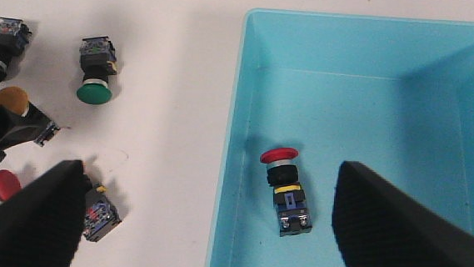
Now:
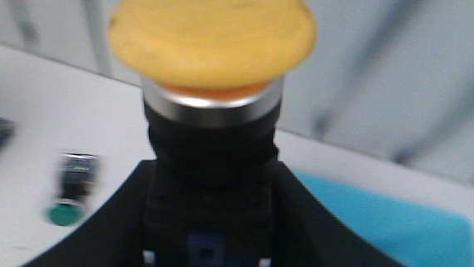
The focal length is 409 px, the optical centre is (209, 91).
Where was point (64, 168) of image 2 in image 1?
[83, 52]
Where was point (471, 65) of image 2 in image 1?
out of view
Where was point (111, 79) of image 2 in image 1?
out of view
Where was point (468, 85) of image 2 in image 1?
out of view
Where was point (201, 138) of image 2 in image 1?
moved
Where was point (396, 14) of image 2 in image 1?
out of view
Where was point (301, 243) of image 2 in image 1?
on the gripper
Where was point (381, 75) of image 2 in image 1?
out of view
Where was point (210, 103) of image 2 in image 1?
out of view
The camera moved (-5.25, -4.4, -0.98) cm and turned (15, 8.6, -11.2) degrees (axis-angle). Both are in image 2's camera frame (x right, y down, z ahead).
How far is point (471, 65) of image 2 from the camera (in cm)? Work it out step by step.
Match in image 1: out of view, so can't triangulate
Depth ~ 38.9 cm
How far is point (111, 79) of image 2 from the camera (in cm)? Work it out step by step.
Match in image 1: out of view, so can't triangulate
Depth ~ 60.8 cm
